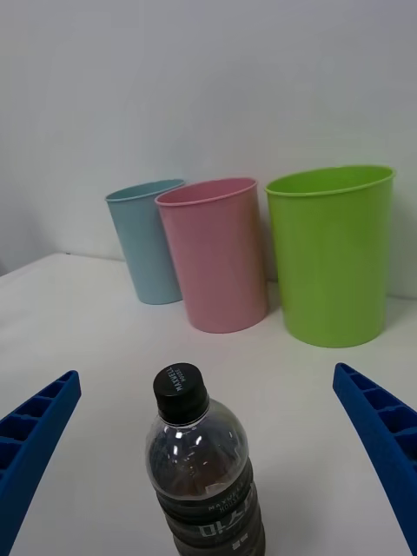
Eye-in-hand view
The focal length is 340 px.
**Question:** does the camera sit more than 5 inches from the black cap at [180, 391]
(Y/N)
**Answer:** Y.

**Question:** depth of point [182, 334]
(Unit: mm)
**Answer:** 583 millimetres.

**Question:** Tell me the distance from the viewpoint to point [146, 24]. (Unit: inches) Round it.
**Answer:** 24 inches.

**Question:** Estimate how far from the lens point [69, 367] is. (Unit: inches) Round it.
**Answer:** 22 inches.

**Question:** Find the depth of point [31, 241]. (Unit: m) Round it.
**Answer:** 1.27 metres.

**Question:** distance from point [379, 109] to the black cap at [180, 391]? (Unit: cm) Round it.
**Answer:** 48 centimetres.

